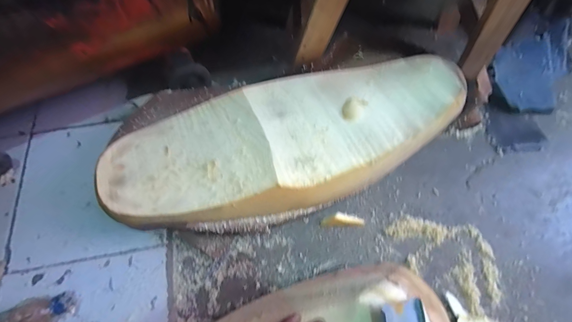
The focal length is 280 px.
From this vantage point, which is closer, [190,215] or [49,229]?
[190,215]

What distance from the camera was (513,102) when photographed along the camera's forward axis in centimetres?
64.5

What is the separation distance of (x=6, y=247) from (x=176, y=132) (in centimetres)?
37.2

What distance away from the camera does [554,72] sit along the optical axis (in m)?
0.687

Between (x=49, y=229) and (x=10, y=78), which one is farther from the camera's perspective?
(x=49, y=229)

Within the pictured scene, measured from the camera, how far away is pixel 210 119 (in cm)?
54.0

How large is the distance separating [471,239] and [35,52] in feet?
2.751

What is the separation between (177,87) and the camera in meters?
0.611

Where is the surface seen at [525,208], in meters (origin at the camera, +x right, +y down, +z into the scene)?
(0.483, 0.095, 0.567)

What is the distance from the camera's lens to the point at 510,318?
48.6cm

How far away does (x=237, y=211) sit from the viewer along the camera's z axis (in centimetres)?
49.7

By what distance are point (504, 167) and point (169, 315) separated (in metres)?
0.732

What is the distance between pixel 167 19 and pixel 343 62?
14.76 inches

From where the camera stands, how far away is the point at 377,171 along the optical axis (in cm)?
54.1

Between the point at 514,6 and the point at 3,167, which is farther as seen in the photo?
the point at 3,167

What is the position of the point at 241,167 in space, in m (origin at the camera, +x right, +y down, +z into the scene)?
(-0.079, 0.011, 0.497)

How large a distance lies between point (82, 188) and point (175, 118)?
240 millimetres

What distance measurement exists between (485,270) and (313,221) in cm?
32.5

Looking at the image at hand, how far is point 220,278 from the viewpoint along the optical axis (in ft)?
1.705

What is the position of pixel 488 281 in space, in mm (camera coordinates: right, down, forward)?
(365, 217, 507)

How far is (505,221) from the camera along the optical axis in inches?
21.83
